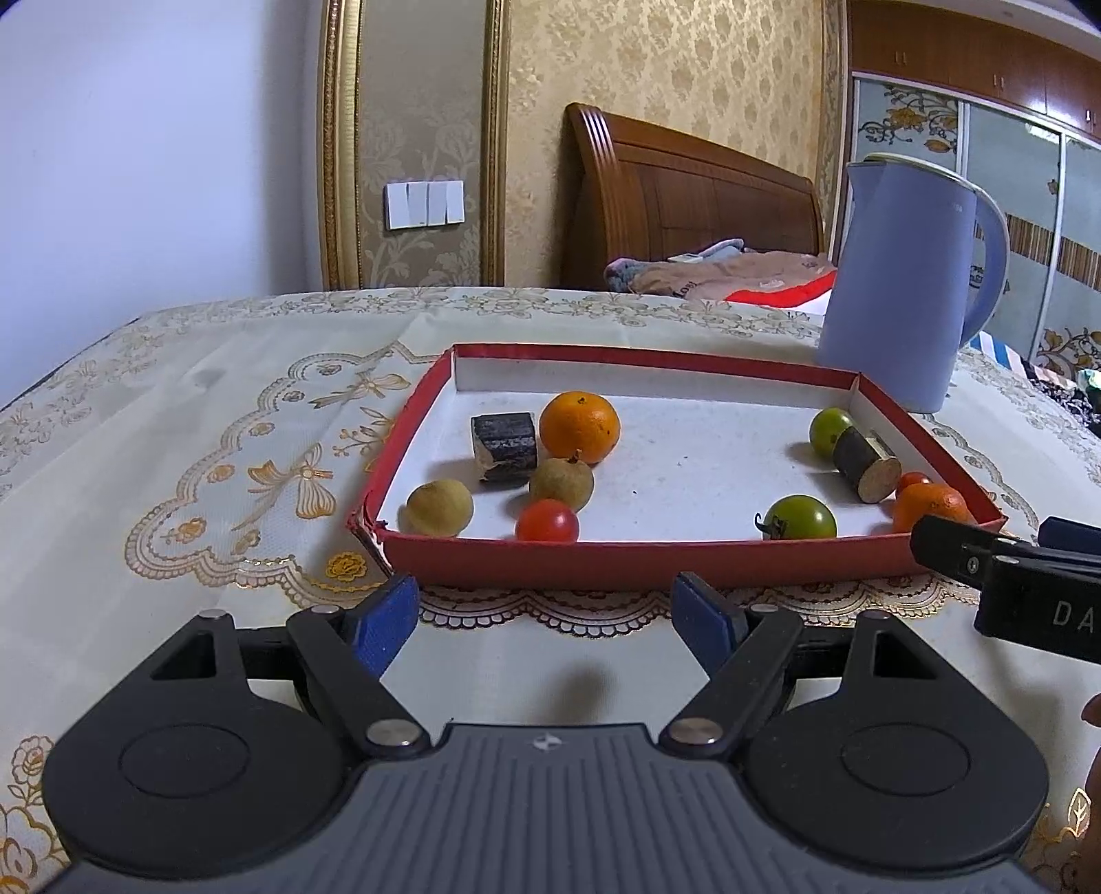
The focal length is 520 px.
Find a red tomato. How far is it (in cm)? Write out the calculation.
Pixel: (548, 520)
Endpoints: (518, 519), (577, 521)
Size in the image = sqrt((577 - 518)^2 + (521 - 519)^2) = 59 px
True size ≈ 2.4 cm
Depth = focal length * true size / size in the image = 520 * 2.4 / 59 = 21.2 cm
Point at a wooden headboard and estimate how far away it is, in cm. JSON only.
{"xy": [659, 194], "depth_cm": 127.3}
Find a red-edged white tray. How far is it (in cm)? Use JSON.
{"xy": [713, 445], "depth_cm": 30.6}
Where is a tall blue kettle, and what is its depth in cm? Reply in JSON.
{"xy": [900, 321], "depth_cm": 36.8}
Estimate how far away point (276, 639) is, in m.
0.087
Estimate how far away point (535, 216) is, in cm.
113.7
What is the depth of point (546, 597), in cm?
20.1
